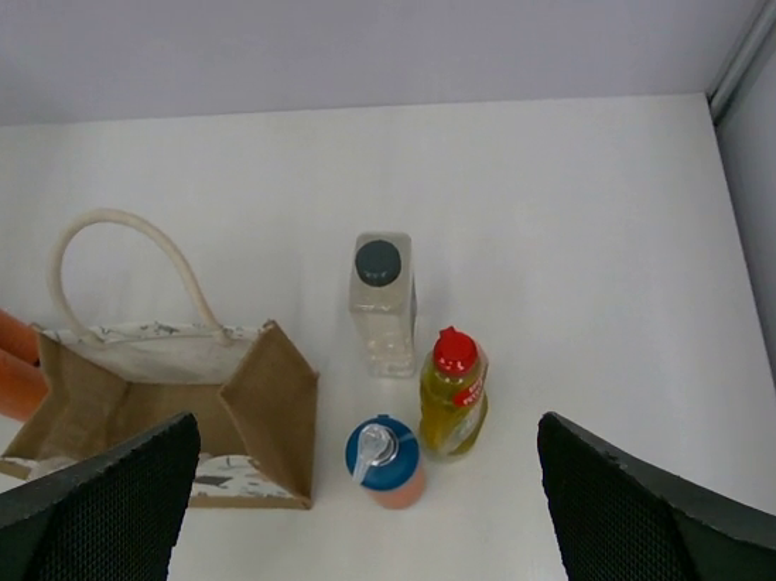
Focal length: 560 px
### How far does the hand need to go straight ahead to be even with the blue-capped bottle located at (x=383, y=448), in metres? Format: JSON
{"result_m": 0.104}

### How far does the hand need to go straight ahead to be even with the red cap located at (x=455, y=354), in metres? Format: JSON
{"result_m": 0.148}

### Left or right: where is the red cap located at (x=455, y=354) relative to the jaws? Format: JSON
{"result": "right"}

